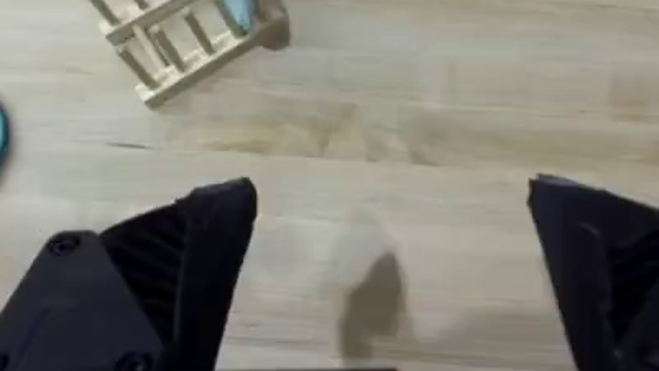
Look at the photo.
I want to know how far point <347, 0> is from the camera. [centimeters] Roughly 48.7 cm from the viewpoint.
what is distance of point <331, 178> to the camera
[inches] The camera is 17.6 in from point <331, 178>.
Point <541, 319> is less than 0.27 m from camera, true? no
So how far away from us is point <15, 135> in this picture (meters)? Close to 0.491 m.
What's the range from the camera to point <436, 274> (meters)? Approximately 0.419 m.
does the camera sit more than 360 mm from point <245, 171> yes
